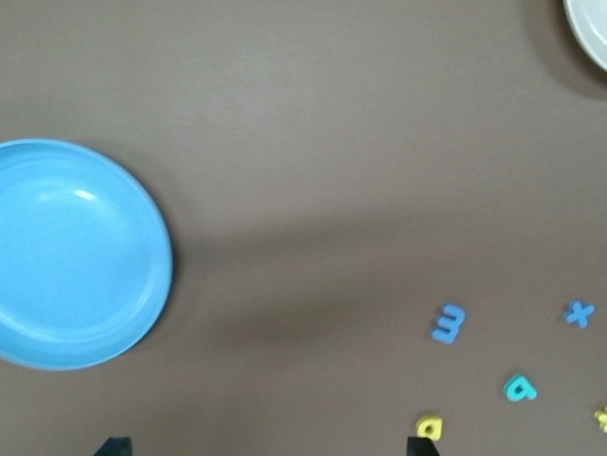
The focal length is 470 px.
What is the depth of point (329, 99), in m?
0.402
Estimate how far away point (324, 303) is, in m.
0.445
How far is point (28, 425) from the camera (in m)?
0.445
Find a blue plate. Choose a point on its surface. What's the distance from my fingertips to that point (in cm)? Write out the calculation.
Where the fingertips would meet: at (270, 447), depth ≈ 16.4 cm
Blue plate: at (47, 259), depth ≈ 40.4 cm
Ahead = object depth − fingertip depth = 40.4 − 16.4 = 24.0 cm
Right of the fingertips ≈ -21.1 cm
Down from the fingertips ≈ -7.3 cm
Straight-line distance = √(ahead² + right² + down²) = √(24.0² + (-21.1)² + (-7.3)²) = 32.8 cm
